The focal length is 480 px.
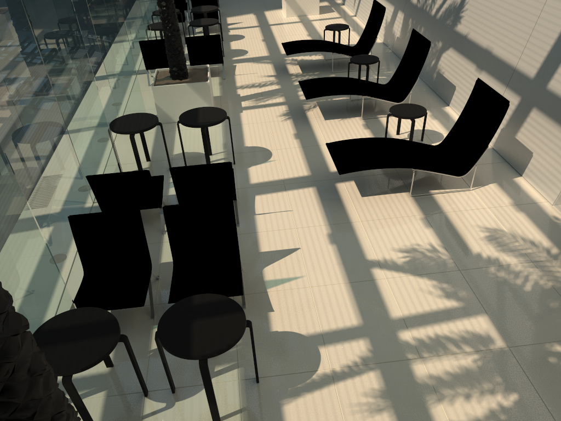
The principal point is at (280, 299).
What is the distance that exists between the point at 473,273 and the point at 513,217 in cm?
131

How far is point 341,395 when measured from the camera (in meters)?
4.04

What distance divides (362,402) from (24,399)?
307 cm

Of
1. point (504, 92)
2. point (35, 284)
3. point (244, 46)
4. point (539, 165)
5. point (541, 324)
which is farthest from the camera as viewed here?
point (244, 46)

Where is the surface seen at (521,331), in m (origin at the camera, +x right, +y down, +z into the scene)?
(2.27, 0.30, 4.49)

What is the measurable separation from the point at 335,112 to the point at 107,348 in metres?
6.74

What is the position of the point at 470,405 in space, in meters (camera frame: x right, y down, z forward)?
(1.55, 0.87, 3.91)

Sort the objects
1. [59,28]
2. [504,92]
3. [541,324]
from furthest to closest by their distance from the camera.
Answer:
1. [504,92]
2. [59,28]
3. [541,324]

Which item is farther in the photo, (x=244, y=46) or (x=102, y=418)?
(x=244, y=46)

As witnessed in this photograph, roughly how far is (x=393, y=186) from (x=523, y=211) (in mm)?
1664

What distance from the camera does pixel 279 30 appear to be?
13092 mm

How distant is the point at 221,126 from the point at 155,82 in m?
1.41

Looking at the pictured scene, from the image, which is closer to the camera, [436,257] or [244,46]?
[436,257]

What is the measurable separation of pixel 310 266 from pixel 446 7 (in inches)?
264

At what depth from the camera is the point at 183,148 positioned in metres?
7.81

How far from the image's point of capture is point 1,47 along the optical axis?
14.6 feet

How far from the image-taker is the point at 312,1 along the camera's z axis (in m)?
14.0

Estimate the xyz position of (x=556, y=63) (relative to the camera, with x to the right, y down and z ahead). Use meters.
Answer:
(3.52, -3.01, 6.08)

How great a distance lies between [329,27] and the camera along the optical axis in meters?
11.1

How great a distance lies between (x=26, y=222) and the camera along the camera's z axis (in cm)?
358

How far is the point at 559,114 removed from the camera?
6.00 m

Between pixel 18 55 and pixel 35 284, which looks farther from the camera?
pixel 18 55

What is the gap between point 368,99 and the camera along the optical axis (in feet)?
29.6
